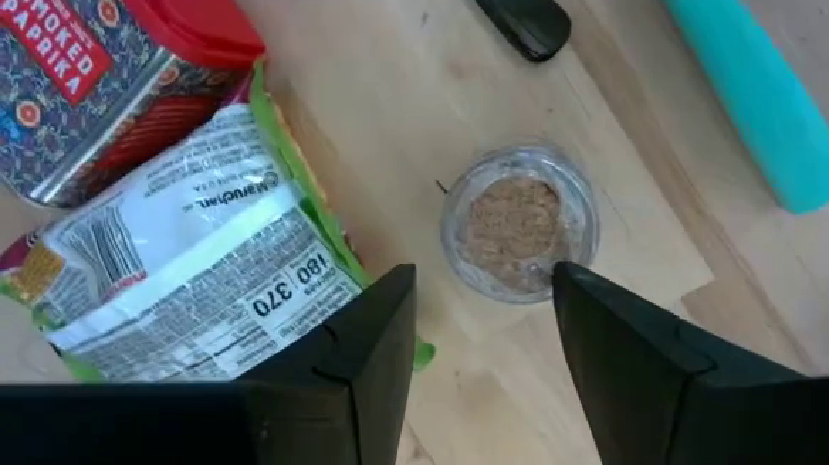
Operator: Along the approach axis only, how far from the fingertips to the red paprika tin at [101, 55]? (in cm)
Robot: 4.1
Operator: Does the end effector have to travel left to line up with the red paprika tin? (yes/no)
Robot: yes
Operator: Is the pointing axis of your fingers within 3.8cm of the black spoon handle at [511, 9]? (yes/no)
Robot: no
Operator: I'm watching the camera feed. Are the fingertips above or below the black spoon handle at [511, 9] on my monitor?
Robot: below
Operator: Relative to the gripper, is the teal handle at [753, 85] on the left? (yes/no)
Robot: no
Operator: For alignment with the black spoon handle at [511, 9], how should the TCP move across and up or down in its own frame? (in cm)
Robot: right: 0.8, up: 6.4
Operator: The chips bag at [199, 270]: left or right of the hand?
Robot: left
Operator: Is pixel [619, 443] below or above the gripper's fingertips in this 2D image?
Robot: below
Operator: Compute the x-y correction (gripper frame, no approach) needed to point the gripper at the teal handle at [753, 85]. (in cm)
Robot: right: 7.7, up: 4.3
